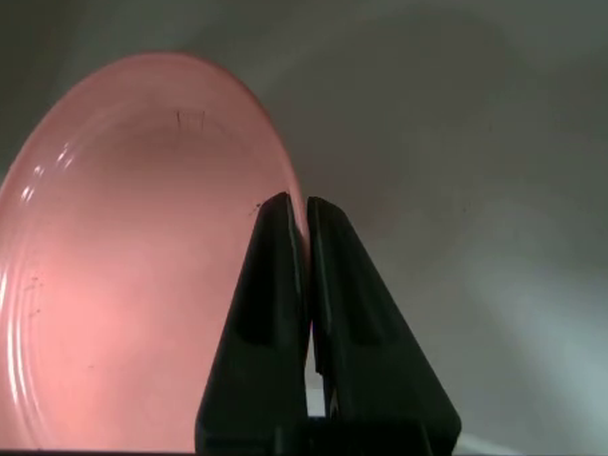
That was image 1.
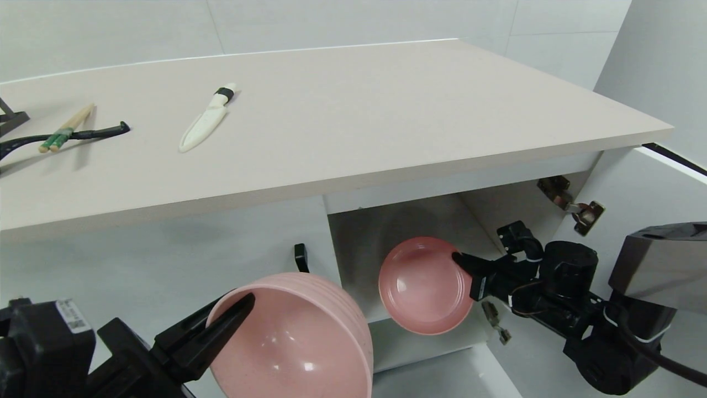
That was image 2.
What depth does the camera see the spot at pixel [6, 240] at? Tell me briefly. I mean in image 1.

7 inches or so.

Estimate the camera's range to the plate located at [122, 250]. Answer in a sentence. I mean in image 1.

It's about 7 inches away.

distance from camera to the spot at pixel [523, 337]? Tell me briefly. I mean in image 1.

Close to 7 inches.

